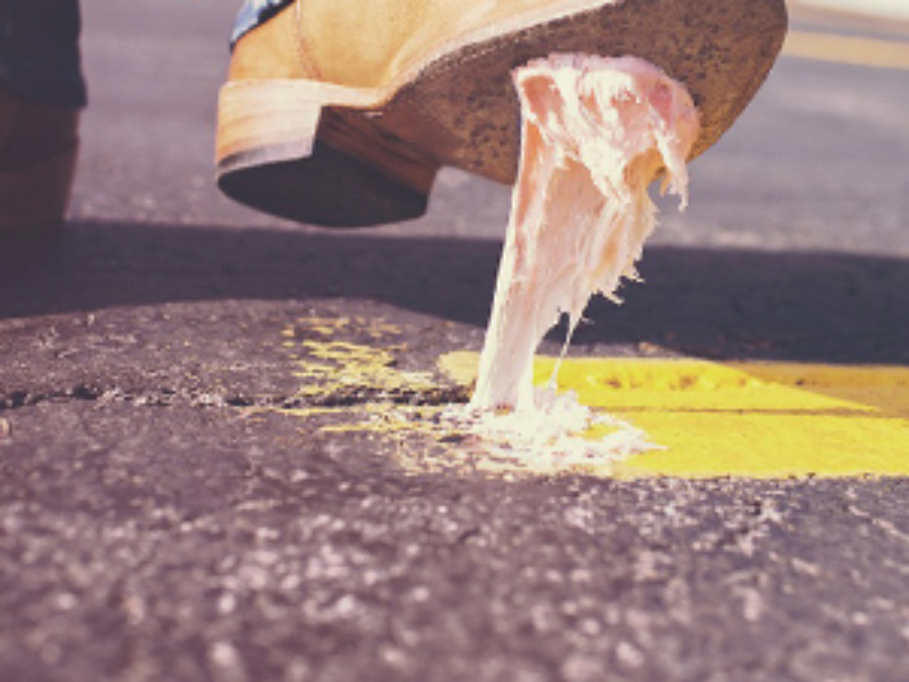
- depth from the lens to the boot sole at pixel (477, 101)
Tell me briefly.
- It's roughly 86 centimetres from the lens.
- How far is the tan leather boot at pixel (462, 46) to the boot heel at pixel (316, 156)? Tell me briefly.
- About 13 centimetres.
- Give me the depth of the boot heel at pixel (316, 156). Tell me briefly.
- Looks like 93 centimetres.
